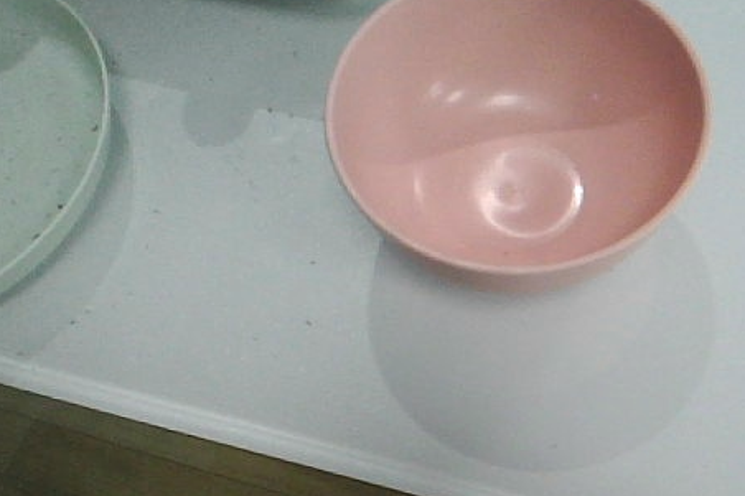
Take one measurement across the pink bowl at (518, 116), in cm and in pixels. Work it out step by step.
Actual size: about 13.1 cm
Opposite edges: (327, 128), (704, 128)
Apparent size = 704 - 327 = 377 px
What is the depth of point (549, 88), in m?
0.343
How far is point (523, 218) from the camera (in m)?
0.336
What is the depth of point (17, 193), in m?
0.337
